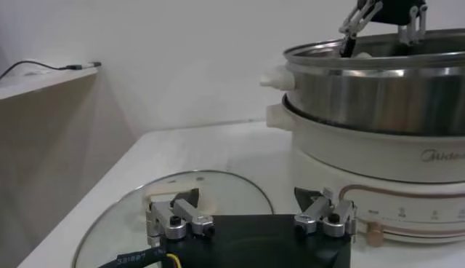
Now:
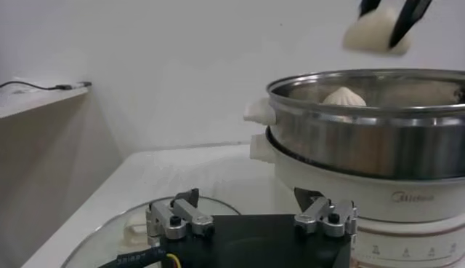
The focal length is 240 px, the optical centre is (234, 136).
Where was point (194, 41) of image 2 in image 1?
[203, 15]
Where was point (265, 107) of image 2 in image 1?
[283, 72]
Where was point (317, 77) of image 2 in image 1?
[335, 45]
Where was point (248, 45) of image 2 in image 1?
[258, 17]
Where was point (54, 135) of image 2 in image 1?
[68, 118]
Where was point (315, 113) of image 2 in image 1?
[337, 70]
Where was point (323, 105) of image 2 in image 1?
[345, 59]
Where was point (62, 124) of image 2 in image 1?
[74, 106]
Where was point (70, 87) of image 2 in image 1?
[81, 67]
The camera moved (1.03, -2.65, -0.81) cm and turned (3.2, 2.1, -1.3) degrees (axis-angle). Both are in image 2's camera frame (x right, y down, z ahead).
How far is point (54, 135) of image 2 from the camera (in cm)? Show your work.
In image 1: (68, 118)
Lens distortion: small
With the camera's turn undone = (68, 118) rotated by (-3.2, -2.1, 1.3) degrees = (56, 127)
Shift in y = 127 − 135 = -8 px, too small to triangulate
Depth ≈ 72.3 cm
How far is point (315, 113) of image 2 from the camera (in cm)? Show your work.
In image 1: (337, 70)
Lens distortion: small
With the camera's turn undone = (337, 70) rotated by (-3.2, -2.1, 1.3) degrees = (327, 87)
Shift in y = 87 − 113 = -26 px
Pixels from centre = 87 − 136 = -49 px
Depth = (focal length × move down − pixels from centre × move ahead) ÷ shift = (240 × (-2.65) − (-49) × (-0.81)) ÷ (-26) = (-636 − 39.69) ÷ (-26) = -675.69 ÷ (-26) = 26.0 cm
